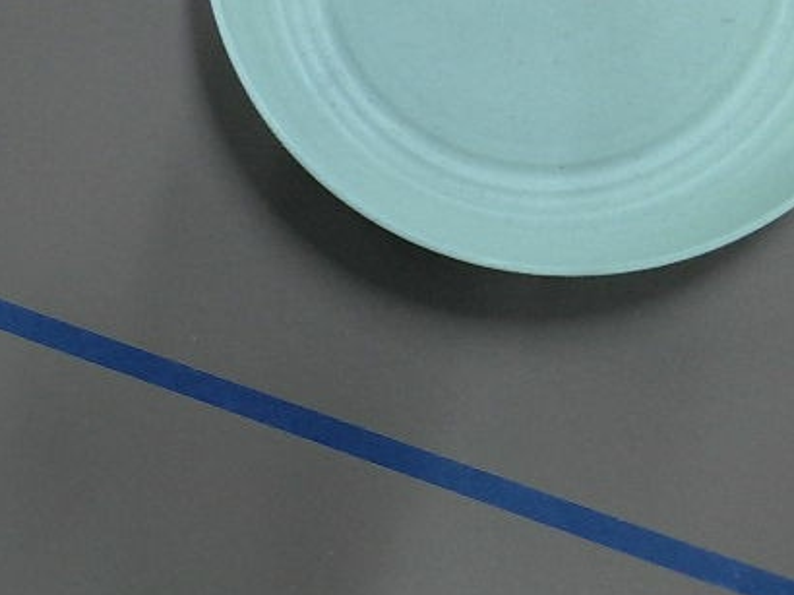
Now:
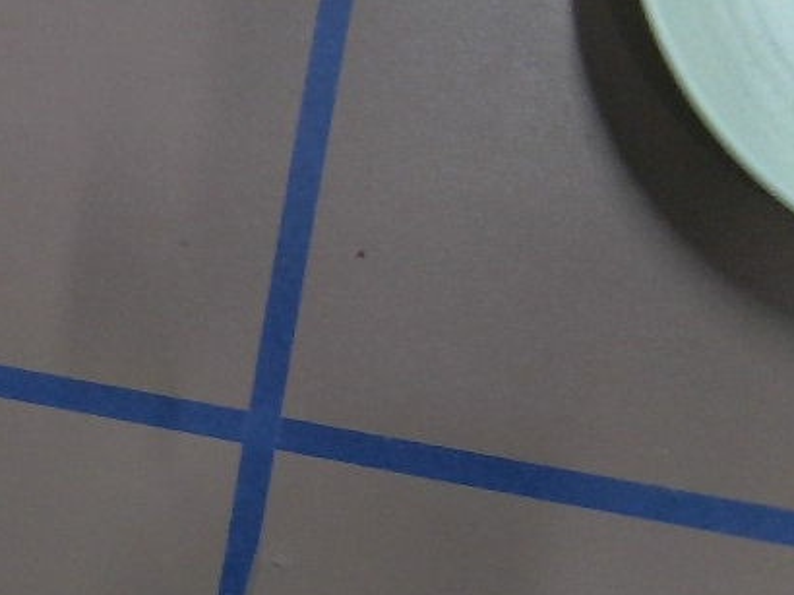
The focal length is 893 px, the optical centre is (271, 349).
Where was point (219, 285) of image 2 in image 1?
out of view
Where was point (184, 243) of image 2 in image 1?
out of view
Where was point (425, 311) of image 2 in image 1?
[26, 192]
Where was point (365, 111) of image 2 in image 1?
[7, 16]
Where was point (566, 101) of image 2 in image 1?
[169, 39]
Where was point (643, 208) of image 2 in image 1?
[213, 138]
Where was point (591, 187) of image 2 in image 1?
[176, 113]
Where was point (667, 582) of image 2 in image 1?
[177, 443]
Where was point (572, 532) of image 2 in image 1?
[110, 392]
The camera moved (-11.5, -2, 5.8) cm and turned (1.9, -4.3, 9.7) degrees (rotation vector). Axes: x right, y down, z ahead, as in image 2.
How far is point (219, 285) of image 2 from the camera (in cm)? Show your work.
Same point in image 1: out of view, so can't triangulate
Depth by eye ~ 27.4 cm
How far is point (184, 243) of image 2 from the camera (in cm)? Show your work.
Same point in image 1: out of view, so can't triangulate
Depth by eye ~ 27.6 cm
